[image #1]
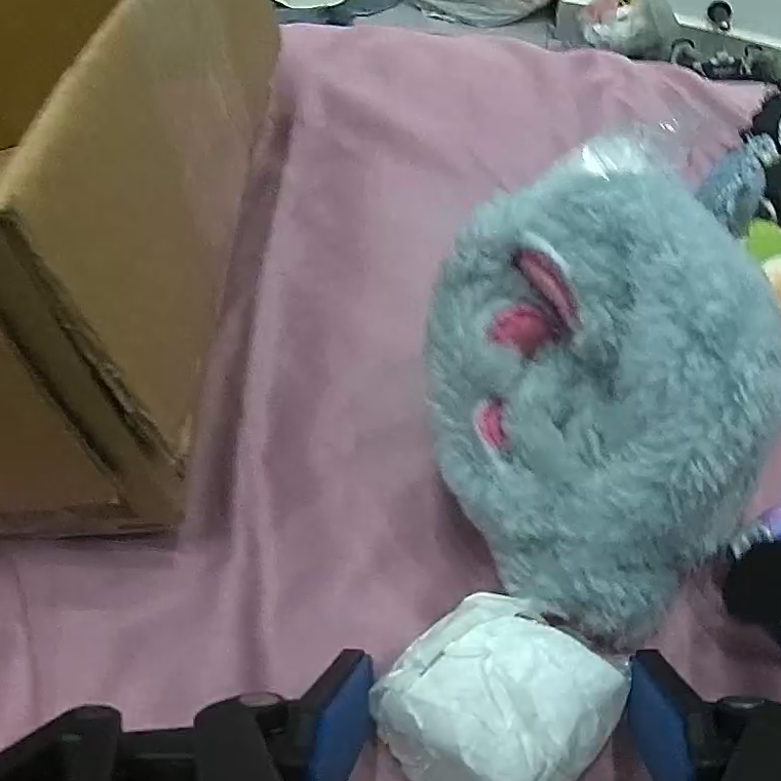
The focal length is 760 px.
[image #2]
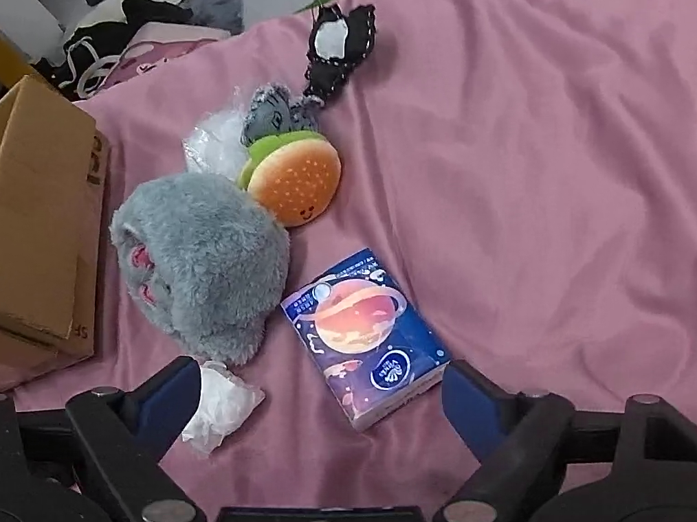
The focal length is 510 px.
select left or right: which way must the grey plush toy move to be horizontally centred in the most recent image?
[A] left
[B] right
B
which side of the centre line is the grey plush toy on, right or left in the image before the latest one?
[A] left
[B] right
B
